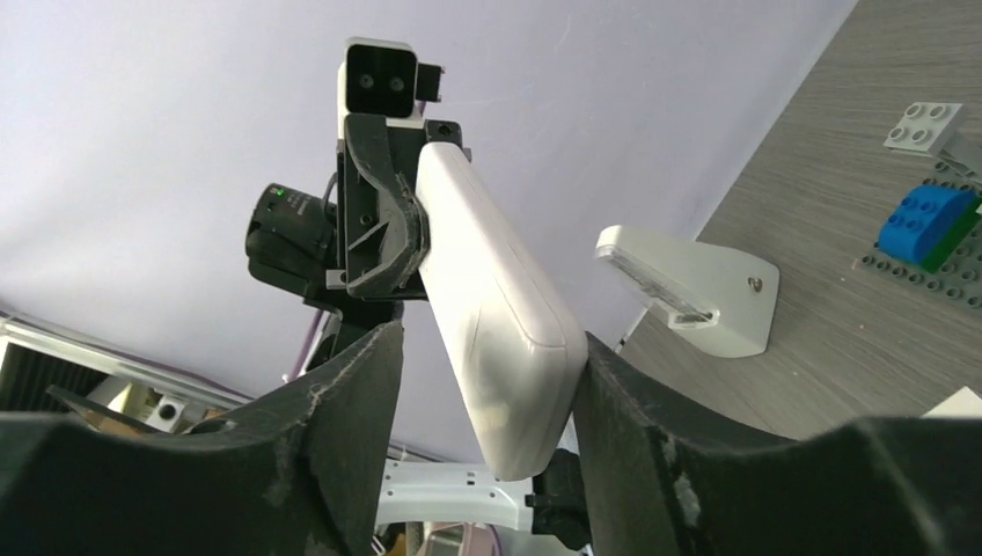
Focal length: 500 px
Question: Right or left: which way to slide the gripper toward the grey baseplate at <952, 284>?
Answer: right

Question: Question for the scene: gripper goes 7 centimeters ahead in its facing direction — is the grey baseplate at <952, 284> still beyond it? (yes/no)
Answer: yes

